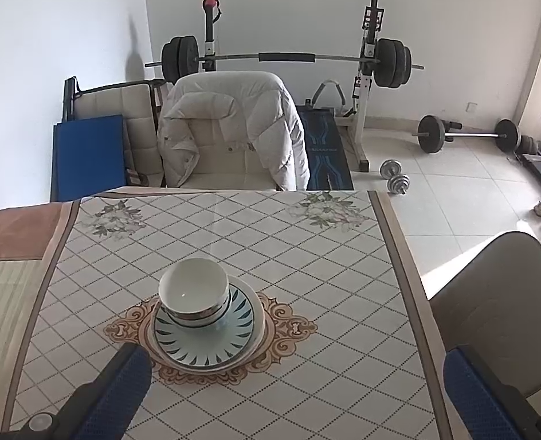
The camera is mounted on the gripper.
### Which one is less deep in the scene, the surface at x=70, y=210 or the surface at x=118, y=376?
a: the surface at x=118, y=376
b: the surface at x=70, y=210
a

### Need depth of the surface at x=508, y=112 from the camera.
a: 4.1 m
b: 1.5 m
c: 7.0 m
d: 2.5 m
d

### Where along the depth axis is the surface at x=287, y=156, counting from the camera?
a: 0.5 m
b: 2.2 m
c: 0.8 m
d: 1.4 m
d

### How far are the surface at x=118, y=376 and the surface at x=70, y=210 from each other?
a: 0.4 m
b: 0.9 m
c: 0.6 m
b

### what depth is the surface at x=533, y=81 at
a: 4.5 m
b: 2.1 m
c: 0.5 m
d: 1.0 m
b

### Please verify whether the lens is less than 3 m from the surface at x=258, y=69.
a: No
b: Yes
b

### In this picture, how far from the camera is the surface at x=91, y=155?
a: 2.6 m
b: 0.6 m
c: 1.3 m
c

